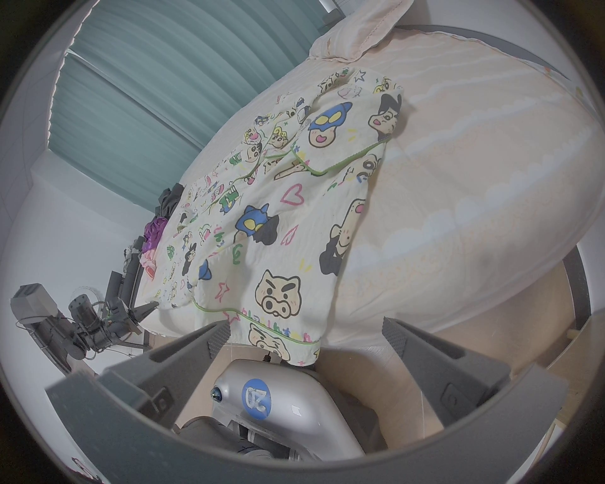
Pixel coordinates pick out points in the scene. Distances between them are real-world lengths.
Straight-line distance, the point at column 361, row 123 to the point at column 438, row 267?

5.3 inches

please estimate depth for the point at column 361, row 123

4.9 inches

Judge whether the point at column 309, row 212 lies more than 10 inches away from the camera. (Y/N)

N

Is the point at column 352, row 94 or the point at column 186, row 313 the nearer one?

the point at column 352, row 94

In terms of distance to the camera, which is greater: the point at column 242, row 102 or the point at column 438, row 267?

the point at column 242, row 102

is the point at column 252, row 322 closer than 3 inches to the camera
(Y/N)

N

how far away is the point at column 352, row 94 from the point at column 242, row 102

61.8 inches

